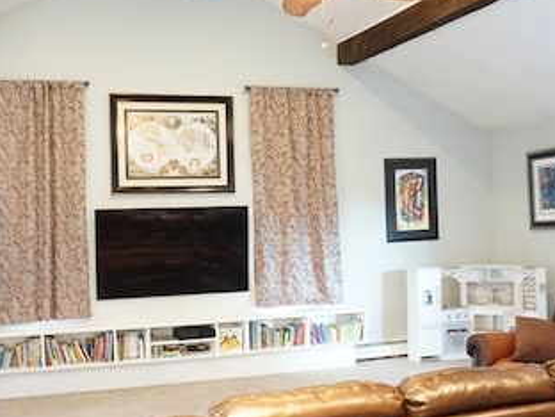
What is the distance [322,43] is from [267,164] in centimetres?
136

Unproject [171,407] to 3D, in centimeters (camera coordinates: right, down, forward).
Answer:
(-83, 154, 516)

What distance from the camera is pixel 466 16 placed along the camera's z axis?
17.5ft

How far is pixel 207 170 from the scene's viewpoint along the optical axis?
6.27 meters

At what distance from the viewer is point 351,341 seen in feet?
21.5

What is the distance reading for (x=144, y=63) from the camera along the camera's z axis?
6113 mm

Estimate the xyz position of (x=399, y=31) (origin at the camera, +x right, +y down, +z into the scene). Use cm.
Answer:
(102, -148, 572)

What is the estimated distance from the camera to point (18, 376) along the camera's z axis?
5.50 m

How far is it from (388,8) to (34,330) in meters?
4.04

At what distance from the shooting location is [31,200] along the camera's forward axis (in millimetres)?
5661

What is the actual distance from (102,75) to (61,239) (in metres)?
1.51

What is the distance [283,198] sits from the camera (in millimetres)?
6453

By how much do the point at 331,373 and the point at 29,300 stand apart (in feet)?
9.23

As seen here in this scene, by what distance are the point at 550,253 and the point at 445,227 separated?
41.4 inches

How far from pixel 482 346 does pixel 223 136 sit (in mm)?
2967

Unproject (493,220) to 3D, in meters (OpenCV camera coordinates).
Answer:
(2.32, 0.13, 7.34)

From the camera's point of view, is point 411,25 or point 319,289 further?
point 319,289

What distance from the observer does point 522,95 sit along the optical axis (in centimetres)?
626

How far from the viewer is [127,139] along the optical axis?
19.8 feet

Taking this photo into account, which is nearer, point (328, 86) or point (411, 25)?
point (411, 25)
